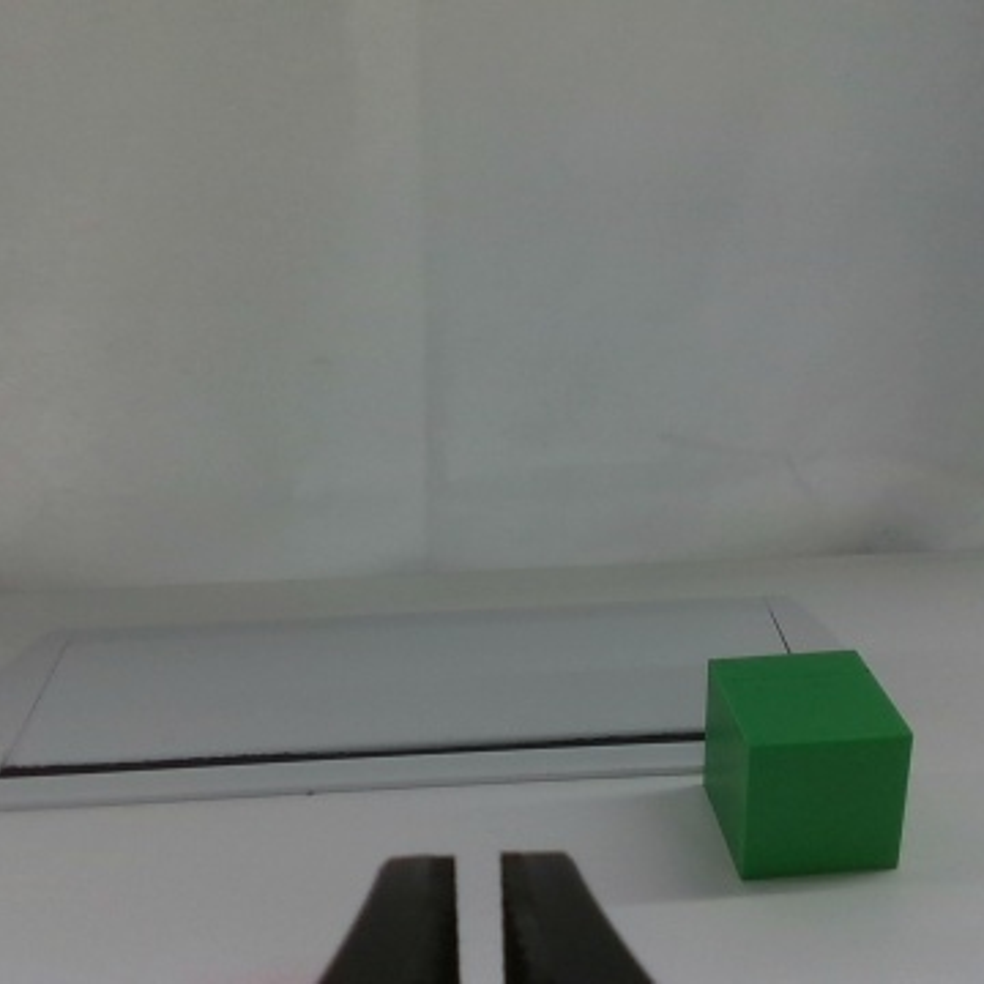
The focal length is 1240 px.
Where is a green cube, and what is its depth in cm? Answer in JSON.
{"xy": [807, 763], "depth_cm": 35.3}
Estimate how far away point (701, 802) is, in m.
0.408
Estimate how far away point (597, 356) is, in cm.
53.6
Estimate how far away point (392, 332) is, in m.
0.524
